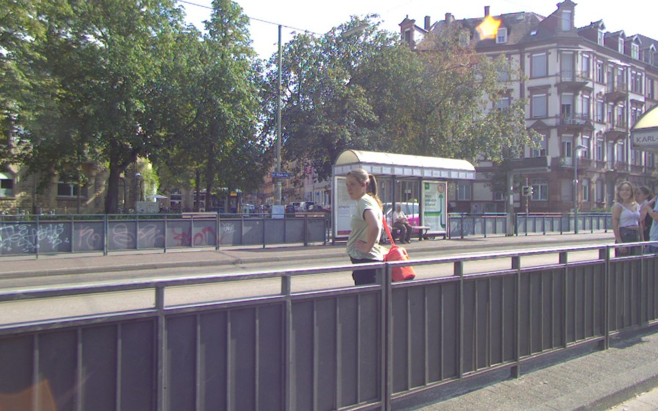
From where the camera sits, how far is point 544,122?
1703 inches

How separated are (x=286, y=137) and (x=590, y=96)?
3222 cm

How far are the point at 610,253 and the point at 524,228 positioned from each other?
49.8 feet

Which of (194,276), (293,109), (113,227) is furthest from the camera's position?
(293,109)

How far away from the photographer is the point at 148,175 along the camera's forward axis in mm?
42518

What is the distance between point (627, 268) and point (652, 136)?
374 centimetres

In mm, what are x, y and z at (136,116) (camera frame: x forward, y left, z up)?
(23072, 9862, 4368)

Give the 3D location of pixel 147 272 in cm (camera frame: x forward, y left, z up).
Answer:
(907, 363, -128)

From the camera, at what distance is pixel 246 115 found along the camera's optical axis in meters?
21.7

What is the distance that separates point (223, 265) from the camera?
33.6 feet

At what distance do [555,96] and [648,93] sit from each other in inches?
699

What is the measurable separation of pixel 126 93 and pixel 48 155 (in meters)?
6.04

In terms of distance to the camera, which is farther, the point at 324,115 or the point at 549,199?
the point at 549,199

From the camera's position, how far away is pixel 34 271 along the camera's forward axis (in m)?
8.38

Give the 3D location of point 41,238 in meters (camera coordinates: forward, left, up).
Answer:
(10.04, 6.45, -0.71)

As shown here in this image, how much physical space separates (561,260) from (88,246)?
39.0ft

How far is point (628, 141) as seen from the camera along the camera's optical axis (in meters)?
7.98

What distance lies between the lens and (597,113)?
46.4m

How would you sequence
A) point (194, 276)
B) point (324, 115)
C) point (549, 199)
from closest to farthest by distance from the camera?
1. point (194, 276)
2. point (324, 115)
3. point (549, 199)

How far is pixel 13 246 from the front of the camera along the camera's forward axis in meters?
9.75

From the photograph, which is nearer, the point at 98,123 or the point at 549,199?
the point at 98,123

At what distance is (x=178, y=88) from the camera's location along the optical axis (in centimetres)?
2005

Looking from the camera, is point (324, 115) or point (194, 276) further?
point (324, 115)
